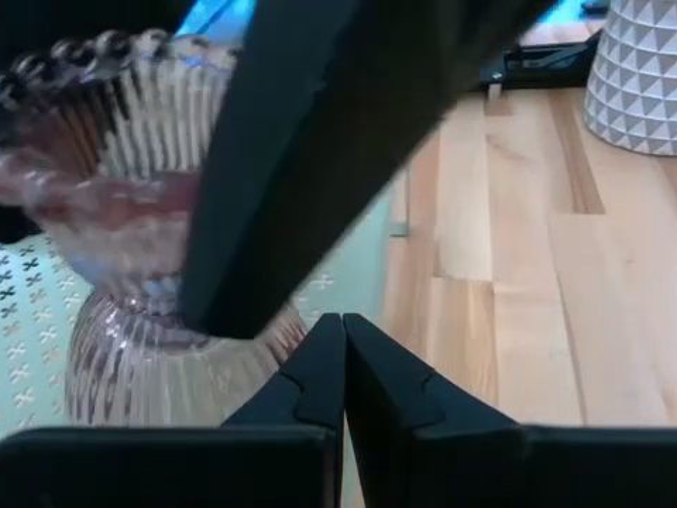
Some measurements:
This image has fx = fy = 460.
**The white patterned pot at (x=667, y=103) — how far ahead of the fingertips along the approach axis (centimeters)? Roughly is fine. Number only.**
30

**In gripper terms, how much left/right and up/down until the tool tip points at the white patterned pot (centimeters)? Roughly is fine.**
29 right; 5 up

